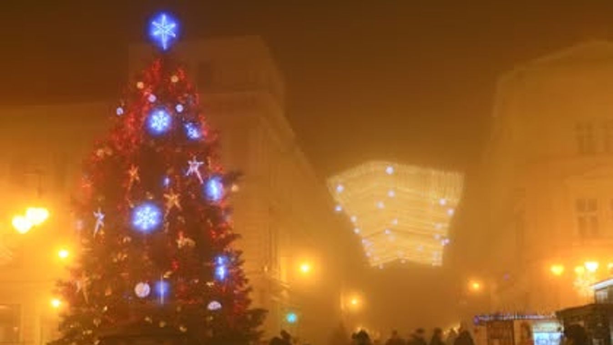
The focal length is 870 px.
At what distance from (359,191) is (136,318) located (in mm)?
42543

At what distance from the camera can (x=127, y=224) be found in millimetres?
20766

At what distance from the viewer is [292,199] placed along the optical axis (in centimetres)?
5897

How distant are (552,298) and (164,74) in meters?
29.4

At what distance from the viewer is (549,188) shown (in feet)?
151

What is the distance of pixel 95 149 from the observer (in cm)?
2175

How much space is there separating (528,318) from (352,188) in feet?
127

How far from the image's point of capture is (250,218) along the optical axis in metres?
44.2

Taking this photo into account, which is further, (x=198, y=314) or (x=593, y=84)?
(x=593, y=84)

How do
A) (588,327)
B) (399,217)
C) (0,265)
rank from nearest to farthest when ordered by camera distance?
(588,327) < (0,265) < (399,217)

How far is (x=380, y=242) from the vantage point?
77.1 metres

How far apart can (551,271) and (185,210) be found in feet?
94.4

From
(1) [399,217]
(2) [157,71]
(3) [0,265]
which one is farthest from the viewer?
(1) [399,217]

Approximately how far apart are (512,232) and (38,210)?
1692 inches

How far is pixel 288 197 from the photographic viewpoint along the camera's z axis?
5647 centimetres

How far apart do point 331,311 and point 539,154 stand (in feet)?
107

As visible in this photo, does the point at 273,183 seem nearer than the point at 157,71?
No

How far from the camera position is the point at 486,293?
7762cm

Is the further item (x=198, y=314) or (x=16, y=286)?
(x=16, y=286)

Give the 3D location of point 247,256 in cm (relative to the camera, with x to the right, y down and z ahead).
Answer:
(-293, 419, 4359)

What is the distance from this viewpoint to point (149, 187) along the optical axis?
21.1 m

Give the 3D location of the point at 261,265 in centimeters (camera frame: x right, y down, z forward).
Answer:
(-223, 464, 4375)

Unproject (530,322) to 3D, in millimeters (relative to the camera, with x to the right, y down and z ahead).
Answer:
(5930, 3983, 23141)
